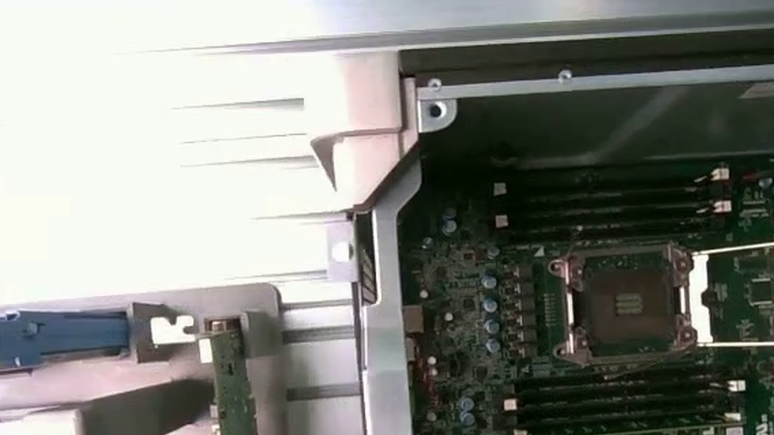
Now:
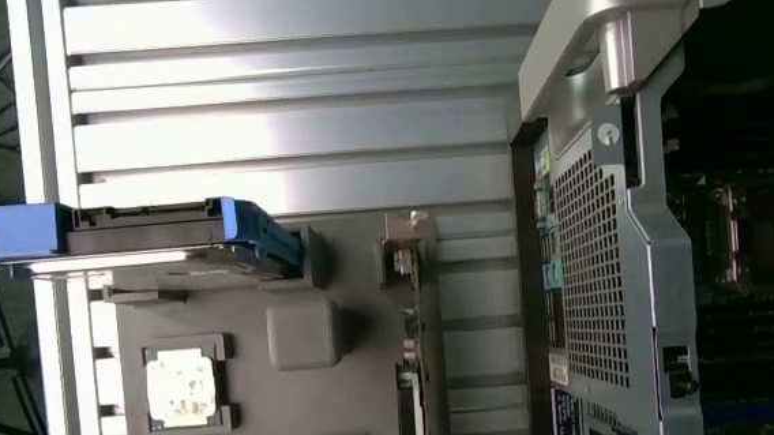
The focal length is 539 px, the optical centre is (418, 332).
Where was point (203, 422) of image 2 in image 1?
out of view
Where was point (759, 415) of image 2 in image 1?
out of view
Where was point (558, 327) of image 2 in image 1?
hidden
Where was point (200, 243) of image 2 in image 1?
out of view
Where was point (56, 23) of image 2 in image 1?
out of view
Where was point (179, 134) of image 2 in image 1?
[26, 205]
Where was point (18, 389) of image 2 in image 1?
out of view
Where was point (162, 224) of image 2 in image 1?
out of view
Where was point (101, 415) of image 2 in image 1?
out of view
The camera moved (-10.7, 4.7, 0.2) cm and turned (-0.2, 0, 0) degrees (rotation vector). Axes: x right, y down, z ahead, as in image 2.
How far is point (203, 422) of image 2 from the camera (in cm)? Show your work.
Match in image 1: out of view, so can't triangulate
Depth ≈ 34.7 cm
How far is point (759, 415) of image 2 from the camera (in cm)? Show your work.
Match in image 1: out of view, so can't triangulate
Depth ≈ 35.4 cm
